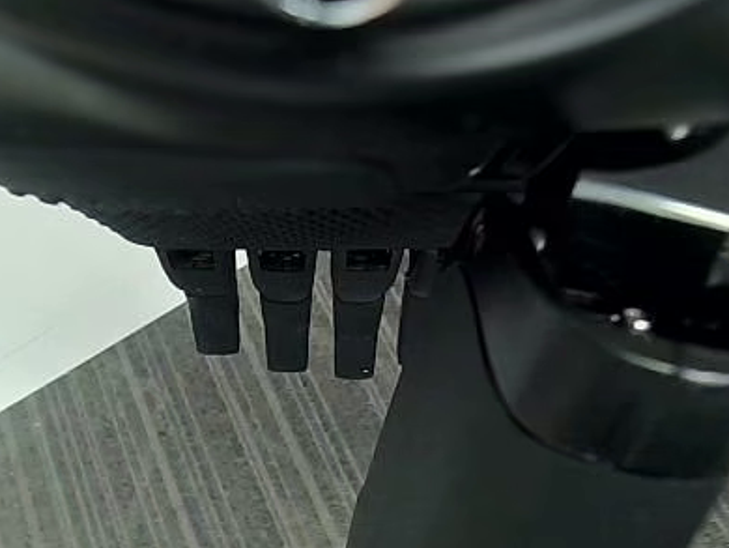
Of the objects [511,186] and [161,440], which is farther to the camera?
[161,440]

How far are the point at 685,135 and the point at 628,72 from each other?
0.41 inches

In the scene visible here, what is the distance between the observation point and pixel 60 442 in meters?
0.676

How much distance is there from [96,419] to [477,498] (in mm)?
726

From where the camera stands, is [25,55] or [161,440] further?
[161,440]

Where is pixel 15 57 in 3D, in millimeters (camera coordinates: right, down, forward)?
(-31, -19, 51)

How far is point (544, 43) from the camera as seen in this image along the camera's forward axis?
51 mm

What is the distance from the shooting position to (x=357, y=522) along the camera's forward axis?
0.080 m

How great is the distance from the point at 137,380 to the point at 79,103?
0.694 meters

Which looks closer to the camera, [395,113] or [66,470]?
[395,113]

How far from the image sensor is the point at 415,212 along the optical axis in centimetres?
7.6

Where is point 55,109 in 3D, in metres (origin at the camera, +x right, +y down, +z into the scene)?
(-0.029, -0.015, 0.054)

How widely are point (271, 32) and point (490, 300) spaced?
0.105 feet

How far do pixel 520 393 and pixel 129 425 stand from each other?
702mm

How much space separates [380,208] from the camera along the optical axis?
0.248 feet

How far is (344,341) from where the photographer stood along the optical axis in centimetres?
15.8

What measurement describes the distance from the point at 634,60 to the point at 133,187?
0.167 feet

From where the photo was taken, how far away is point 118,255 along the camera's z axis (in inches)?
25.15

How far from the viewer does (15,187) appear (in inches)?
2.58

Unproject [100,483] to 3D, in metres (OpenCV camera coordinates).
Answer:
(-0.324, 0.256, 0.646)

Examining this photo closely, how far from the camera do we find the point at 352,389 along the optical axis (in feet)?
2.029
